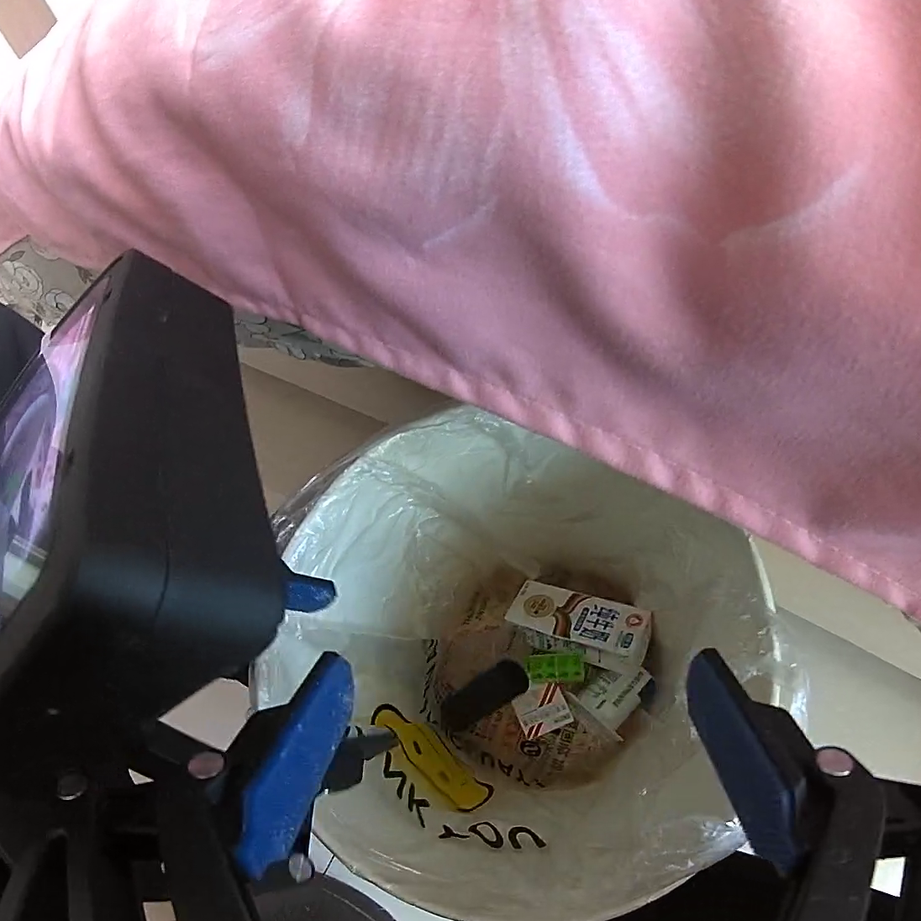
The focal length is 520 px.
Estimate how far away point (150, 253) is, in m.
0.130
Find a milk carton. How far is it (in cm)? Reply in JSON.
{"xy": [580, 627], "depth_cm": 42.3}
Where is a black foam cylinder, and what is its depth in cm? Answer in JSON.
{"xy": [486, 691], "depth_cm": 44.2}
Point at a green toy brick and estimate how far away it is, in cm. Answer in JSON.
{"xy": [556, 667], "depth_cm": 42.8}
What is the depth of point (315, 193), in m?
0.082
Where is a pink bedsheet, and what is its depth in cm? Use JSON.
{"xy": [692, 229], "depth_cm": 6.2}
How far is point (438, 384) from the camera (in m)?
0.128
